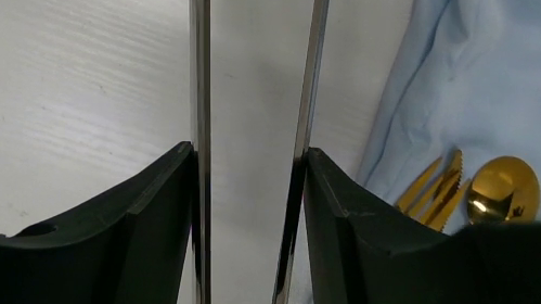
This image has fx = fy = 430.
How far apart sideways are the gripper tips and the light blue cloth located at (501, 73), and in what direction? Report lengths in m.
0.117 metres right
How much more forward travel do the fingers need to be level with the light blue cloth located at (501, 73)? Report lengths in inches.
roughly 2.3 inches
